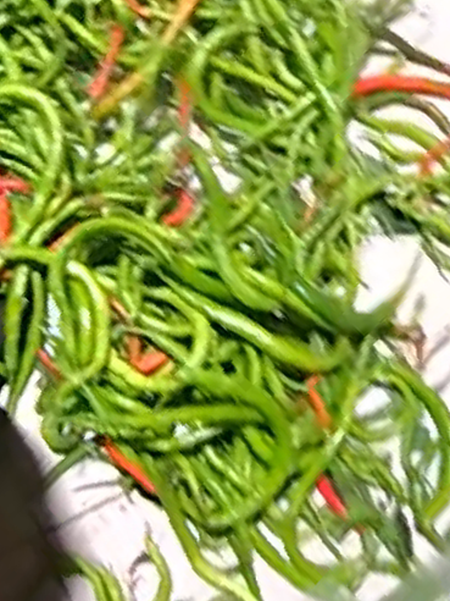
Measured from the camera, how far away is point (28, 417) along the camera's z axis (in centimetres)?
72.3

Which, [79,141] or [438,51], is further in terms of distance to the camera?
[438,51]

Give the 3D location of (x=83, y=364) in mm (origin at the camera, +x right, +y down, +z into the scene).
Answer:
(-121, 54, 661)

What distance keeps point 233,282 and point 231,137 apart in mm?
172

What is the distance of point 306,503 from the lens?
0.713 meters

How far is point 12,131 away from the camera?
715 mm

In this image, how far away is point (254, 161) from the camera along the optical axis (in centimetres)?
76.3

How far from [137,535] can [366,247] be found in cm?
34.8

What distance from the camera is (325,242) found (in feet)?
2.415

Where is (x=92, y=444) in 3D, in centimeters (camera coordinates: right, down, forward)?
(-12.2, 12.9, 71.2)

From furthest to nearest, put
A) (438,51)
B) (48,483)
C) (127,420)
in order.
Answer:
(438,51), (48,483), (127,420)

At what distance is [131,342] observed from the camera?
0.701 metres

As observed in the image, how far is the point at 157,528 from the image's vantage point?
0.717 meters

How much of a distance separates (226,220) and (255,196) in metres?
0.049

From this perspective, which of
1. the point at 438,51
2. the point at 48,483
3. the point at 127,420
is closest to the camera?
the point at 127,420

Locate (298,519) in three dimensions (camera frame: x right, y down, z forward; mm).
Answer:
(63, 193, 720)

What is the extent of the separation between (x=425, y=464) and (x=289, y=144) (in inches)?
12.67

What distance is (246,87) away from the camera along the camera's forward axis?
0.767 metres

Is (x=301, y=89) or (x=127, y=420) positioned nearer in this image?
(x=127, y=420)

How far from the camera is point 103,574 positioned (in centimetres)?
69.7

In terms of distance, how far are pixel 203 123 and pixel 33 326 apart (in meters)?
0.258

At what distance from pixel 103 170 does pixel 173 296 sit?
0.164 m

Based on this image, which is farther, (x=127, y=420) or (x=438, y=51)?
(x=438, y=51)
